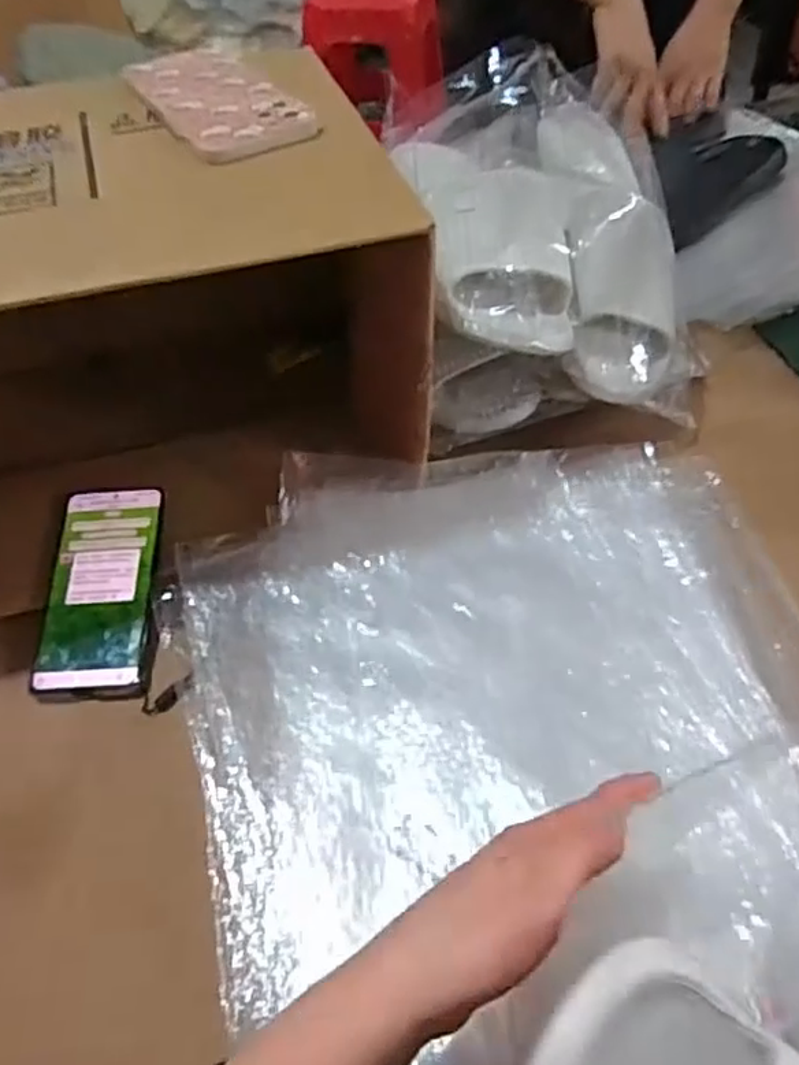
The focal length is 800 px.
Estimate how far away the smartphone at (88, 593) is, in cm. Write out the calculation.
Opposite edges: (103, 490), (86, 699)
Real size parallel to the image plane ≈ 14.9 cm
Size in pixels = √((103 − 86)² + (699 − 490)²) = 210 px
Depth = focal length × real size ÷ size in pixels = 800 × 14.9 ÷ 210 = 56.8 cm
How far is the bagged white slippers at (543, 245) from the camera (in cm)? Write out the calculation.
Opposite edges: (513, 40), (567, 412)
Real size parallel to the image plane ≈ 32.0 cm
Size in pixels = √((567 − 513)² + (412 − 40)²) = 376 px
Depth = focal length × real size ÷ size in pixels = 800 × 32.0 ÷ 376 = 68.1 cm
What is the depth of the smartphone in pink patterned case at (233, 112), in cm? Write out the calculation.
Opposite edges: (124, 71), (320, 131)
Real size parallel to the image plane ≈ 14.1 cm
Size in pixels = √((320 − 124)² + (131 − 71)²) = 205 px
Depth = focal length × real size ÷ size in pixels = 800 × 14.1 ÷ 205 = 55.0 cm
